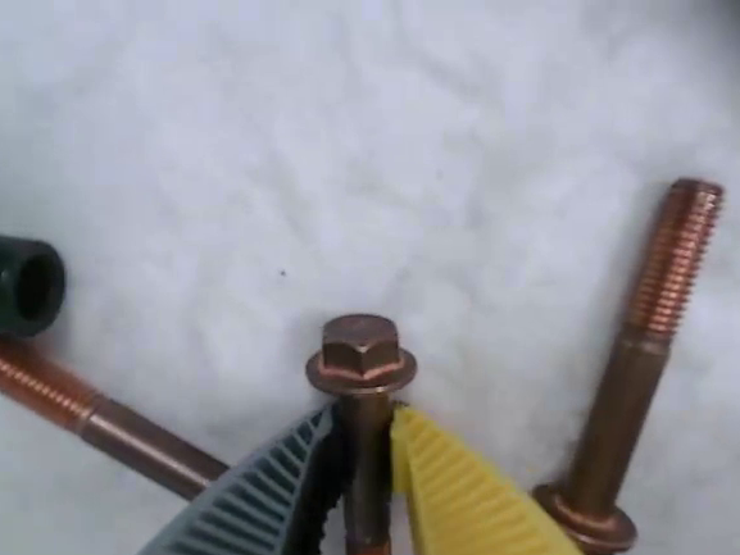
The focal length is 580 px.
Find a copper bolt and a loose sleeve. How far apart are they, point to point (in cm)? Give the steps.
Copper bolt: pixel (359, 360), depth ≈ 11.0 cm
Loose sleeve: pixel (10, 283), depth ≈ 11.6 cm
Difference across the image ≈ 7.1 cm
Depth difference = 11.6 - 11.0 = 0.6 cm
Straight-line distance = √(difference across the image² + depth difference²) = √(7.1² + 0.6²) = 7.1 cm
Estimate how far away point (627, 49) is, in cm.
11.1
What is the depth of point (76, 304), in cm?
13.4
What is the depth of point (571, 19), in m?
0.110
